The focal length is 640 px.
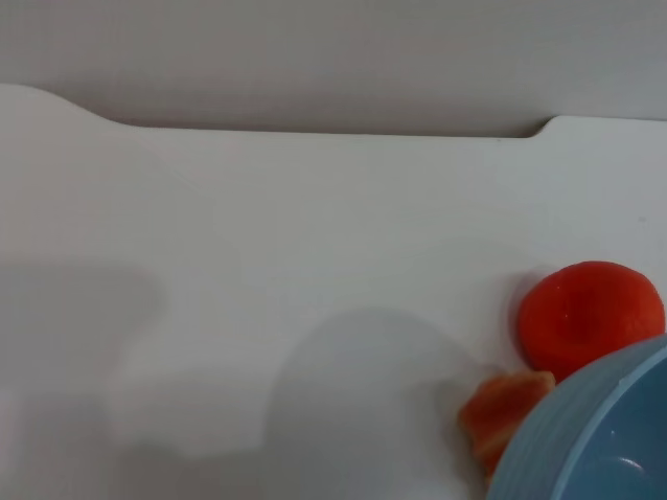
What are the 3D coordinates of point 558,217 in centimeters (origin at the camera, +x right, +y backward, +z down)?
(16.1, -46.0, -2.4)

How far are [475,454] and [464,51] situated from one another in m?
0.24

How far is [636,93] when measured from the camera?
1.703ft

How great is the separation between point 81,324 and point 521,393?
0.683 feet

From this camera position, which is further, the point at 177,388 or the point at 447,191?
the point at 447,191

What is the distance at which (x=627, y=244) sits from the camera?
1.578 ft

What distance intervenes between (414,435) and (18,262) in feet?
0.67

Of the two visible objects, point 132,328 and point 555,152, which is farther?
point 555,152

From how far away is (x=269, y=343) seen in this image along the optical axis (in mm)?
311

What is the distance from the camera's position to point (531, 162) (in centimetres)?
47.7

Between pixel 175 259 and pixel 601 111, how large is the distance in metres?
0.39

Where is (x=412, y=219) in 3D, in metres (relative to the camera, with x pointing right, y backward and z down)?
(0.049, -0.395, -0.019)

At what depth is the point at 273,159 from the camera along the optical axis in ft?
1.21

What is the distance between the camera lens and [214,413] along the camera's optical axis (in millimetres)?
283

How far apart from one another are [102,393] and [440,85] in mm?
284

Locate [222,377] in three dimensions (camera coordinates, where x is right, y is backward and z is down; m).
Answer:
(-0.051, -0.292, 0.058)

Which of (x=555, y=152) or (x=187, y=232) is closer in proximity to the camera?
(x=187, y=232)

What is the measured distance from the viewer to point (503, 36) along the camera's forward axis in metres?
0.39

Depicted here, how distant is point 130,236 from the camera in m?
0.30

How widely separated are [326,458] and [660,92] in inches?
16.65

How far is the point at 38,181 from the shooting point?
0.976 ft
